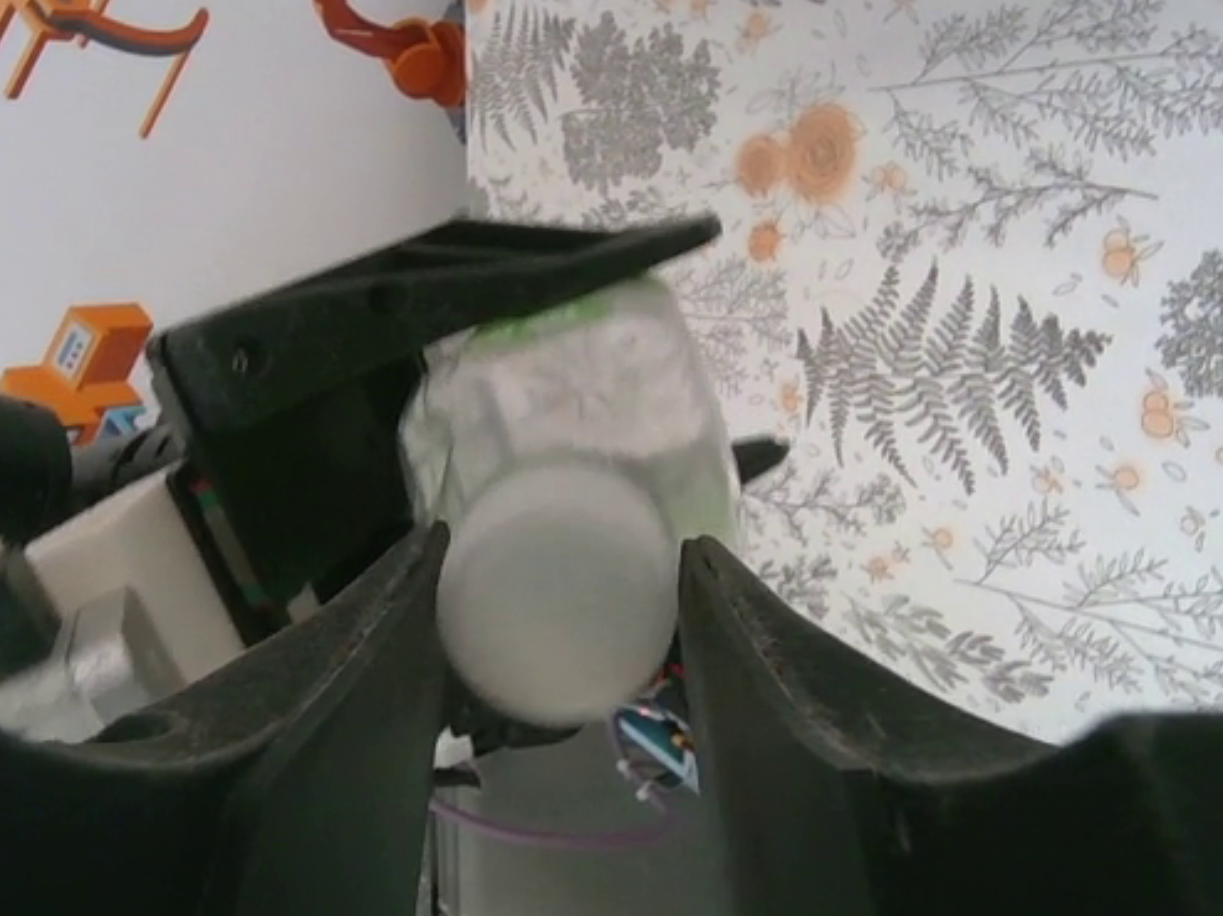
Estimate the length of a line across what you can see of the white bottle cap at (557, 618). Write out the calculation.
True span ≈ 3.6 cm
Edge pixels: (557, 464), (557, 726)
Span in the image = 726 − 464 = 262 px
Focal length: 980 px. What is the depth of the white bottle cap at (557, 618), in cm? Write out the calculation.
Depth = focal length × true span ÷ span in the image = 980 × 3.6 ÷ 262 = 13.5 cm
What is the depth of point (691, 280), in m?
0.554
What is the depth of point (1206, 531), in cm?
33.8
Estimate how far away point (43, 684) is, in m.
0.150
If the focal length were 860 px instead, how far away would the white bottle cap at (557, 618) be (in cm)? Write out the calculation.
Depth = focal length × true span ÷ span in the image = 860 × 3.6 ÷ 262 = 11.8 cm
